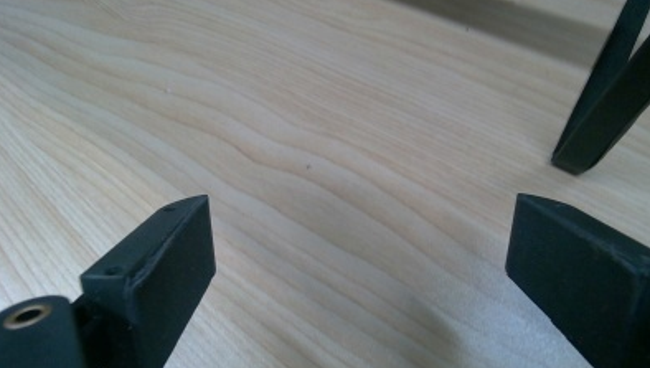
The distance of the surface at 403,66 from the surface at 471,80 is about 3.6 centimeters.
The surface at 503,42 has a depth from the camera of 20.5 centimeters.
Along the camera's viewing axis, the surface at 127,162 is 15.9 centimeters out.
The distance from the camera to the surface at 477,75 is 18.9 centimeters.
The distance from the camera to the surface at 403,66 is 19.4 centimeters.
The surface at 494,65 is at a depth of 19.3 centimeters.
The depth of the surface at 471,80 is 18.6 centimeters.
